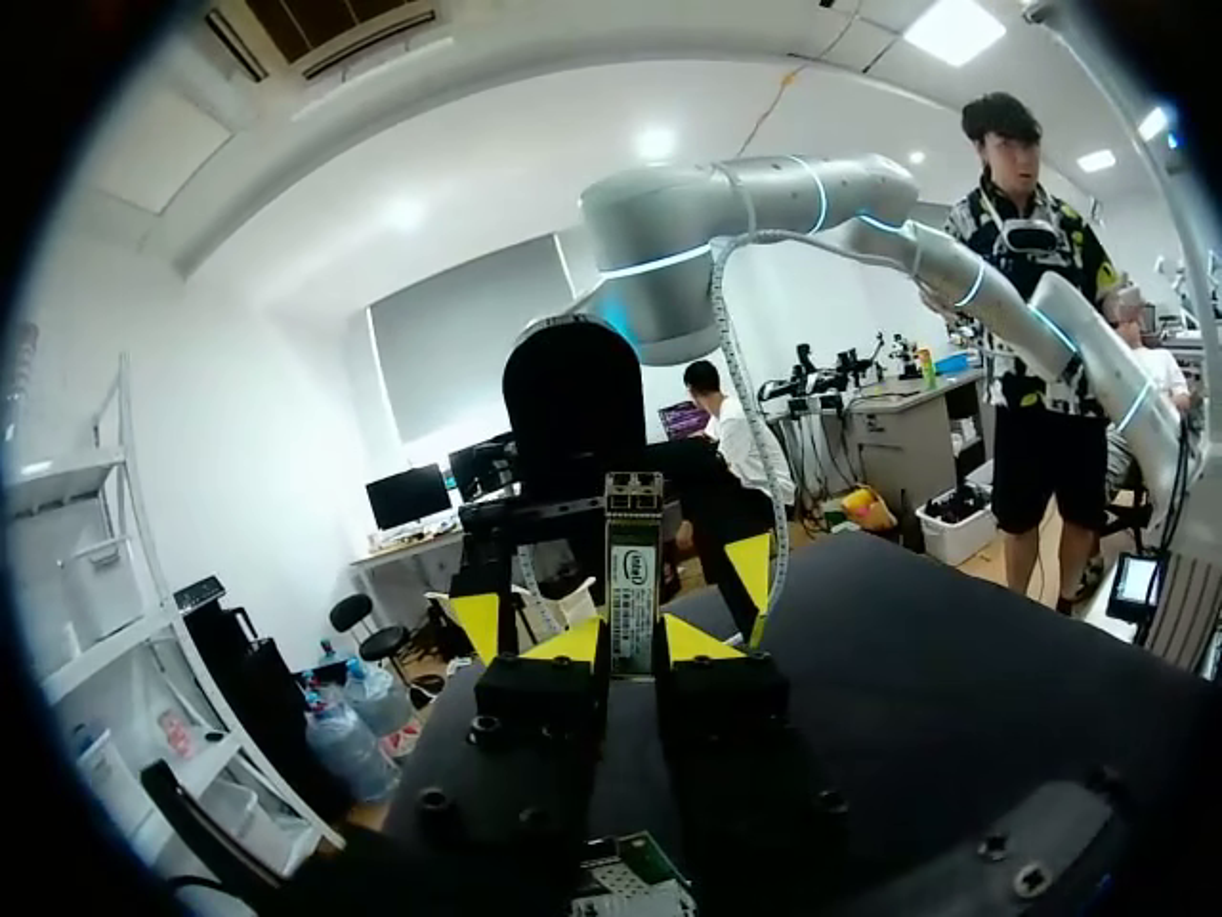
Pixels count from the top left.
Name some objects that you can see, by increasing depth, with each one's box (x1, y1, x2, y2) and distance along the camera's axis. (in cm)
- clear plastic water bottle: [344, 659, 418, 758]; 113.9 cm
- white plastic bin: [916, 506, 997, 565]; 131.3 cm
- yellow bag: [842, 485, 897, 531]; 147.5 cm
- grey desk: [846, 369, 993, 508]; 154.5 cm
- black stool: [328, 594, 411, 686]; 161.3 cm
- grey desk: [351, 529, 464, 625]; 211.1 cm
- black computer monitor: [367, 464, 453, 531]; 252.8 cm
- black computer monitor: [659, 401, 710, 441]; 265.8 cm

